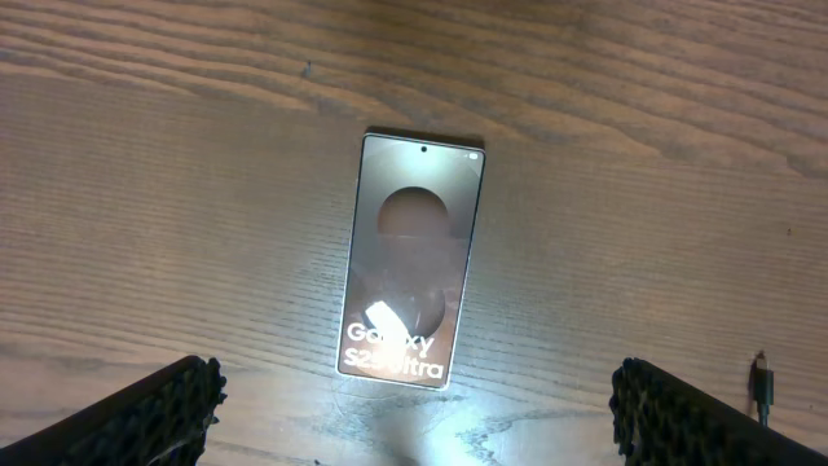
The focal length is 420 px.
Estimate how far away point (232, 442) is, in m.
0.308
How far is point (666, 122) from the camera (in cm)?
26.0
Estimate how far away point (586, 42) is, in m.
0.252
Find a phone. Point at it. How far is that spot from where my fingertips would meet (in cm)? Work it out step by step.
Where the fingertips would meet: pixel (413, 382), depth ≈ 9.5 cm
Phone: pixel (421, 168), depth ≈ 25.8 cm
Forward = object depth - fingertip depth = 25.8 - 9.5 = 16.3 cm
Right of the fingertips ≈ 0.3 cm
Down from the fingertips ≈ -7.3 cm
Straight-line distance = √(forward² + right² + down²) = √(16.3² + 0.3² + (-7.3)²) = 17.9 cm
